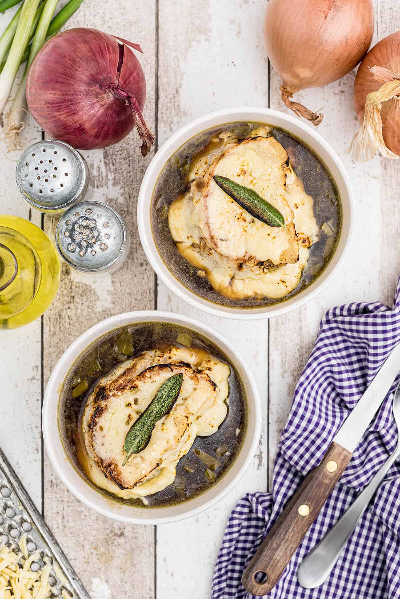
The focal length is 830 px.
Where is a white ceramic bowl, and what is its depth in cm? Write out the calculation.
Location: (107, 501)
Edges: (42, 422), (259, 433)
Span in pixels = √((259 - 42)² + (433 - 422)²) = 217 px
Real span ≈ 13.8 cm
Distance from the camera = focal length · real span / span in pixels = 830 · 13.8 / 217 = 52.8 cm
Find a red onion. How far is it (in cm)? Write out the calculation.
Location: (89, 90)
Edges: (42, 48), (150, 147)
Span in pixels = √((150 - 42)² + (147 - 48)²) = 147 px
Real span ≈ 9.1 cm
Distance from the camera = focal length · real span / span in pixels = 830 · 9.1 / 147 = 51.4 cm
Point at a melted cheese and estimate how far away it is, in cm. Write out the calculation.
Location: (235, 229)
Edges: (231, 133), (258, 296)
Span in pixels = √((258 - 231)² + (296 - 133)²) = 165 px
Real span ≈ 10.2 cm
Distance from the camera = focal length · real span / span in pixels = 830 · 10.2 / 165 = 51.3 cm
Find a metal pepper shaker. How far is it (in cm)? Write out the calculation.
Location: (92, 238)
Edges: (61, 216), (124, 260)
Span in pixels = √((124 - 61)² + (260 - 216)²) = 77 px
Real span ≈ 4.9 cm
Distance from the camera = focal length · real span / span in pixels = 830 · 4.9 / 77 = 52.8 cm
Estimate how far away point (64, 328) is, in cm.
58.1
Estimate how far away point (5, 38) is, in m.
0.561
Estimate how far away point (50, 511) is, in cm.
58.5
